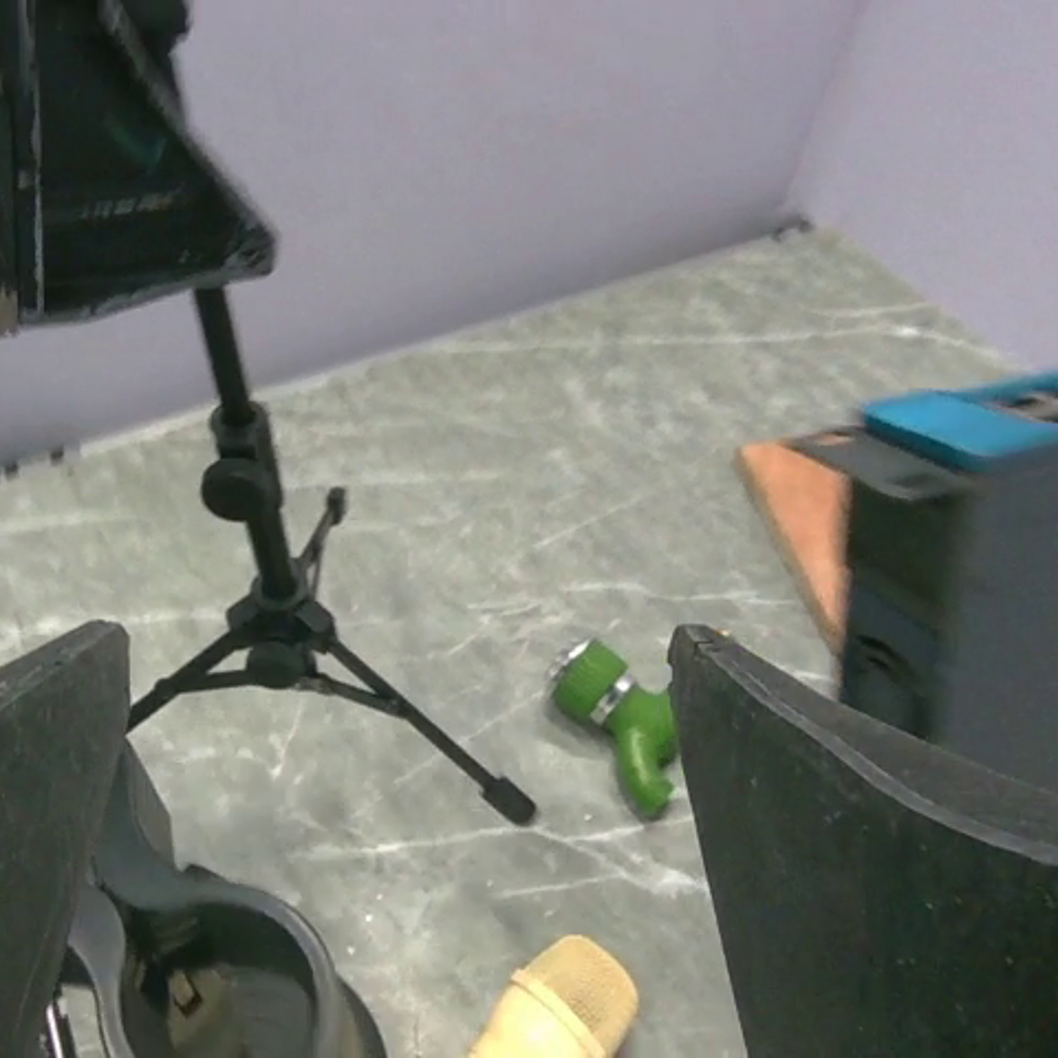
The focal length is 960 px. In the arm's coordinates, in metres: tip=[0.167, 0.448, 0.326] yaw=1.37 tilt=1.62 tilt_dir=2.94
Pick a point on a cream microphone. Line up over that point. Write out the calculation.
Cream microphone: pixel (567, 1008)
Spot straight below the gripper: below the picture
Gap right in the picture ≈ 0.056 m
Gap up in the picture ≈ 0.022 m
Picture right, in the arm's axes = (cos(yaw), sin(yaw)) = (cos(1.37), sin(1.37)) = (0.199, 0.980)
Picture up, in the arm's axes = (-sin(yaw), cos(yaw)) = (-0.980, 0.199)
Move = gap right × picture right + gap up × picture up = 0.056 × (0.199, 0.980) + 0.022 × (-0.980, 0.199) = (-0.010, 0.059) m
Goal = tip + move = (0.167, 0.448) + (-0.010, 0.059) = (0.157, 0.507) m
Length of the move = √((-0.010)² + 0.059²) = 0.060 m
Lined up to begin with (within 0.02 m)? 0.060 ≥ 0.02, so no
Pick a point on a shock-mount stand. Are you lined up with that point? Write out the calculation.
Shock-mount stand: pixel (281, 627)
Spot straight below the gripper: below the picture
Gap right in the picture ≈ -0.051 m
Gap up in the picture ≈ 0.124 m
Picture right, in the arm's axes = (cos(yaw), sin(yaw)) = (cos(1.37), sin(1.37)) = (0.199, 0.980)
Picture up, in the arm's axes = (-sin(yaw), cos(yaw)) = (-0.980, 0.199)
Move = gap right × picture right + gap up × picture up = -0.051 × (0.199, 0.980) + 0.124 × (-0.980, 0.199) = (-0.132, -0.025) m
Goal = tip + move = (0.167, 0.448) + (-0.132, -0.025) = (0.035, 0.423) m
Length of the move = √((-0.132)² + (-0.025)²) = 0.134 m
Lined up (within 0.02 m)? 0.134 ≥ 0.02, so no
